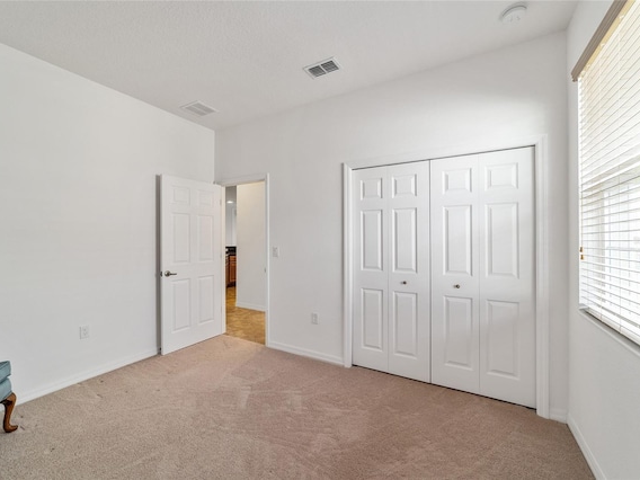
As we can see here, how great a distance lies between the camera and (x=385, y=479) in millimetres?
1612

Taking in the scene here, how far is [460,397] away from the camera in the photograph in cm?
243

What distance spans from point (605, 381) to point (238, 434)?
209cm

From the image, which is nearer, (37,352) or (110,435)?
(110,435)

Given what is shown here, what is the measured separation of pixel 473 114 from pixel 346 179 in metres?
1.19

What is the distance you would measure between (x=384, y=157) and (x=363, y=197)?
16.6 inches

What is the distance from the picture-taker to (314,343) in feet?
10.7

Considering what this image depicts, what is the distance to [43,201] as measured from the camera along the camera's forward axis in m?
2.48

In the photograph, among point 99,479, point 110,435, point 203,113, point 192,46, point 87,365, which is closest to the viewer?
point 99,479

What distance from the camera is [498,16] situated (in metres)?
2.04

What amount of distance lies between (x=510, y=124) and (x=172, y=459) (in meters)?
3.20

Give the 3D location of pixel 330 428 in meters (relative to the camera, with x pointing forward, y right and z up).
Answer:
(2.03, 0.07, -1.26)

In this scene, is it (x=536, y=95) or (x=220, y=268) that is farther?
(x=220, y=268)

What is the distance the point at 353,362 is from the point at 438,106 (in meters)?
2.49

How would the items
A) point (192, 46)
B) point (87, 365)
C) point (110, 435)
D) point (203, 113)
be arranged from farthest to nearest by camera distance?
point (203, 113) → point (87, 365) → point (192, 46) → point (110, 435)

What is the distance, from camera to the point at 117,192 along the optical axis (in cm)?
300

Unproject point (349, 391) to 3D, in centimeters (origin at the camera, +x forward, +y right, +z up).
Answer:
(254, 24, -127)

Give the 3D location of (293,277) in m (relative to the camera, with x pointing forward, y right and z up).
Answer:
(3.41, -0.30, -0.43)

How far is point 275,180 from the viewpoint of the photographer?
3.50m

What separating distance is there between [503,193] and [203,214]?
10.5 feet

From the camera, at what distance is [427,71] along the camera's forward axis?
2.66 meters

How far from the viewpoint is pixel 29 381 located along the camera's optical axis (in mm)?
2374

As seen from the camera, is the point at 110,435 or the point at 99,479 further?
the point at 110,435
